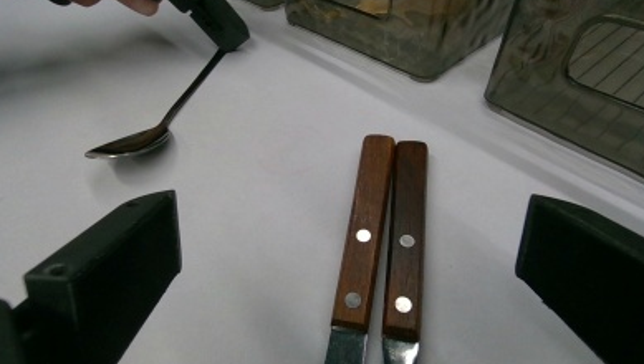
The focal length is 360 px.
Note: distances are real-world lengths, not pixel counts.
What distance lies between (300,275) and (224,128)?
0.360 ft

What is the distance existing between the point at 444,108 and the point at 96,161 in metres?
0.20

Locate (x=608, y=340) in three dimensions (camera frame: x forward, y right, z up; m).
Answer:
(0.072, 0.056, -0.031)

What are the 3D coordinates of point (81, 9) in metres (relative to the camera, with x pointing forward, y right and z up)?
(0.368, -0.255, 0.184)

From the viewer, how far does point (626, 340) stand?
69 millimetres

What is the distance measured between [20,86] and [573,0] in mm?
362

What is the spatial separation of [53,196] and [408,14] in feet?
0.73

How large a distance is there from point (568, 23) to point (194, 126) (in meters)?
0.20

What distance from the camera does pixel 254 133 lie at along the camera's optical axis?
210mm

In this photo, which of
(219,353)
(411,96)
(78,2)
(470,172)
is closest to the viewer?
(219,353)

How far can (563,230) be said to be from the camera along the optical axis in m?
0.08

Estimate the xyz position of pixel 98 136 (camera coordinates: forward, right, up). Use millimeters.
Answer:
(221, -141, 29)

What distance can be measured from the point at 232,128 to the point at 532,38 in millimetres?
163

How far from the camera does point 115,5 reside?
1.203 feet

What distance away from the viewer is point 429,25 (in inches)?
8.00

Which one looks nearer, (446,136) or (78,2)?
(446,136)

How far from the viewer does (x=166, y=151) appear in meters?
0.21

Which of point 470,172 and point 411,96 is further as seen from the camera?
point 411,96

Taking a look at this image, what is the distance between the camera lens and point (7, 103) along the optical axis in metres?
0.26

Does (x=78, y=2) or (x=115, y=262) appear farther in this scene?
(x=78, y=2)

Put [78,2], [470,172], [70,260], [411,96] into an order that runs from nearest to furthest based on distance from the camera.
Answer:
[70,260] < [470,172] < [411,96] < [78,2]

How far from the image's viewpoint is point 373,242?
0.14 m

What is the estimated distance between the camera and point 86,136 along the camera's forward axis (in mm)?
222
